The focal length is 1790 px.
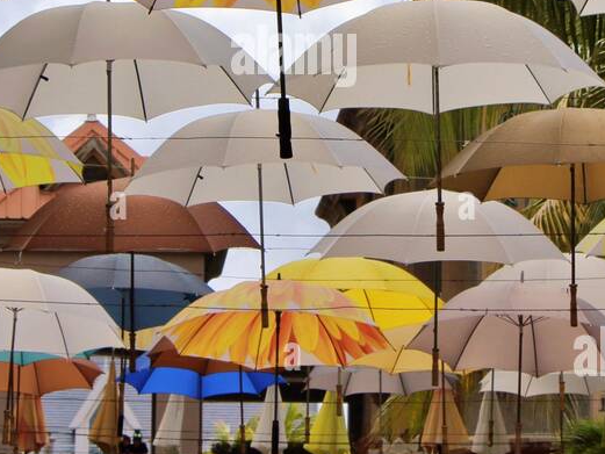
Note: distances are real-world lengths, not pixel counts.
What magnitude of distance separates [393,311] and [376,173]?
203 centimetres

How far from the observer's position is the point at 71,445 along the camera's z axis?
128 ft

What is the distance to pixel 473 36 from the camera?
1375cm

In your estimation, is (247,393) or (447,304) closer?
(447,304)

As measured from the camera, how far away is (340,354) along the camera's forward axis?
18014 millimetres

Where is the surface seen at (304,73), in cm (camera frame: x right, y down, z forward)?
(2, -124, 1443)

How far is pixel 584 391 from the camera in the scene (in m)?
21.0

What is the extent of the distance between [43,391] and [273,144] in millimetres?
8792

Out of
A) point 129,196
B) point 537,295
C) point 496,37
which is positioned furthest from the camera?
point 129,196

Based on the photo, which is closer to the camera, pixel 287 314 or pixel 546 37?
pixel 546 37

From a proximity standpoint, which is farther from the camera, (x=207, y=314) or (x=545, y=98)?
(x=207, y=314)

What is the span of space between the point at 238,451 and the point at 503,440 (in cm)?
1162

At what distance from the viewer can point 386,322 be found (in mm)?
18340

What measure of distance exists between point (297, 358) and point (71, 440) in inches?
850

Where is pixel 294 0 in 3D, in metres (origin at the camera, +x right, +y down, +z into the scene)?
(-0.06, -1.73, 13.62)

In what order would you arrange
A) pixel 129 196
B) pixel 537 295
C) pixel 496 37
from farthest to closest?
1. pixel 129 196
2. pixel 537 295
3. pixel 496 37

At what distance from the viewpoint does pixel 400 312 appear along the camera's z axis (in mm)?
18445

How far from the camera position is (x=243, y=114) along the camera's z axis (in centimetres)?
1659

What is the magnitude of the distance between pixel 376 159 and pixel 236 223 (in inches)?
316

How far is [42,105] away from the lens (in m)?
16.7

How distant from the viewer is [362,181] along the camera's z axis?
17.4 meters

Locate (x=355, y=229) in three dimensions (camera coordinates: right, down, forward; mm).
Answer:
(514, 21, 17306)

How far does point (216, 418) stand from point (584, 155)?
30.1 meters
